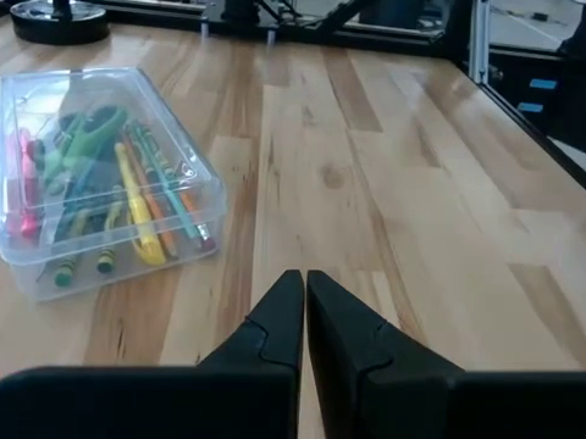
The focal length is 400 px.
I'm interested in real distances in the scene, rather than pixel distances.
Q1. Can you estimate how far pixel (28, 320) is from pixel (239, 243)?
A1. 5.2 in

Q2. How far is pixel (410, 82) away from pixel (186, 279)?
A2. 18.5 in

Q3. Estimate how far pixel (7, 305) lies from pixel (342, 316) in the physical scene.
A3. 8.4 in

Q4. Give the depth of pixel (7, 305) relative to the camera.
A4. 8.2 in

